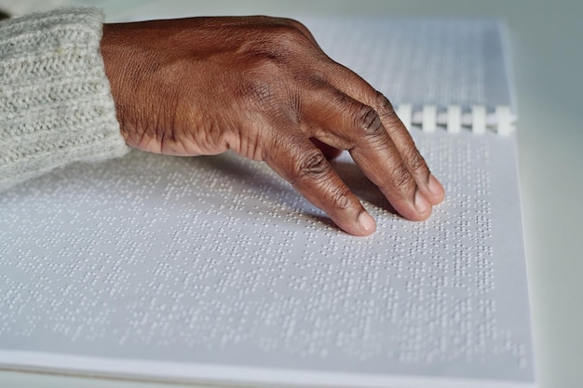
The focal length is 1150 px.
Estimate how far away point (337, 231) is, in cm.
57.2
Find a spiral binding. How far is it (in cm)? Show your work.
Pixel: (458, 118)
Edge pixels: (397, 114), (515, 121)
Span in the image = sqrt((515 - 397)**2 + (121 - 114)**2) = 118 px
Physical span ~ 7.0 cm
Distance from the camera = focal length * physical span / span in the image = 1150 * 7.0 / 118 = 68.2 cm
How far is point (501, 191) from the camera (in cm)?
60.4
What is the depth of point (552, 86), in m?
0.730
